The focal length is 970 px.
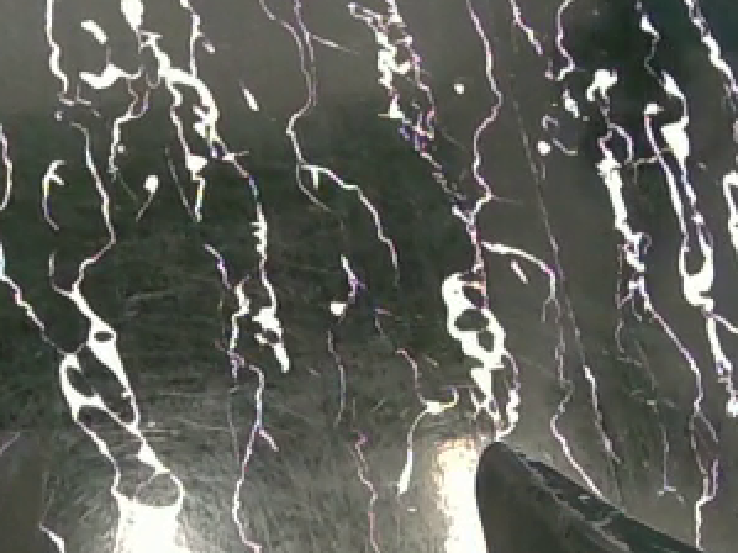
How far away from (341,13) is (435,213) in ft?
0.327

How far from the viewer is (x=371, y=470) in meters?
0.383

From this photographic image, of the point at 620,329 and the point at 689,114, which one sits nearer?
the point at 620,329

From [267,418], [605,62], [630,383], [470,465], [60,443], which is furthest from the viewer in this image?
[605,62]

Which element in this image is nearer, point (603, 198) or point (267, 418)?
point (267, 418)

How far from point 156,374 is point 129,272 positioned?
4.1 centimetres

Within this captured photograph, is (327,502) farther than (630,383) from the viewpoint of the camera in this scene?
No

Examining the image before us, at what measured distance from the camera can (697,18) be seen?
53.0 cm

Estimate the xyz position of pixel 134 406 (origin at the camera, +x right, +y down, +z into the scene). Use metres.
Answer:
(-0.088, 0.048, 0.351)

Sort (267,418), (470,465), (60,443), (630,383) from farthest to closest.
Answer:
(630,383) → (470,465) → (267,418) → (60,443)

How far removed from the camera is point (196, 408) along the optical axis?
14.21 inches

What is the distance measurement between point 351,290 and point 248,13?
0.421 feet

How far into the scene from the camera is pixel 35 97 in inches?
14.56

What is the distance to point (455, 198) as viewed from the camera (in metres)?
0.436

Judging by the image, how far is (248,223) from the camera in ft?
1.285

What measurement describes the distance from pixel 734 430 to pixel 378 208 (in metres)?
0.200

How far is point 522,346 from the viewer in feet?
1.407

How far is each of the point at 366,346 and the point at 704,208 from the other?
201 millimetres

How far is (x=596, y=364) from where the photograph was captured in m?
0.442

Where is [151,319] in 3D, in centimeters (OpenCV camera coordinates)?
(-8.4, 1.7, 36.3)

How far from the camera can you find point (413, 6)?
1.500 feet

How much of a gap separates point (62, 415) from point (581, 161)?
0.885 ft

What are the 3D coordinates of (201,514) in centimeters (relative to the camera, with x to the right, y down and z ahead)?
(-6.3, 8.9, 35.0)
